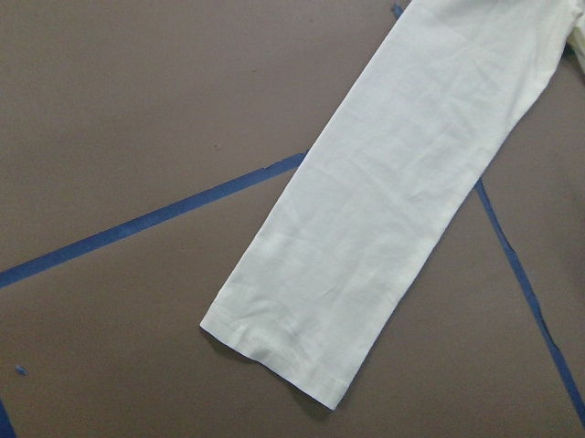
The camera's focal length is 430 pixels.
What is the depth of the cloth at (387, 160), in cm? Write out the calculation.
Actual size ≈ 12.8 cm
Edge pixels: (331, 119), (455, 210)
Size in pixels = √((455 - 331)² + (210 - 119)²) = 154 px
Depth = focal length × actual size / size in pixels = 430 × 12.8 / 154 = 35.7 cm
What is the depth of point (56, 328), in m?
0.288
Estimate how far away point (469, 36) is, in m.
0.379
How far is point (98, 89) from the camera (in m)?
0.311
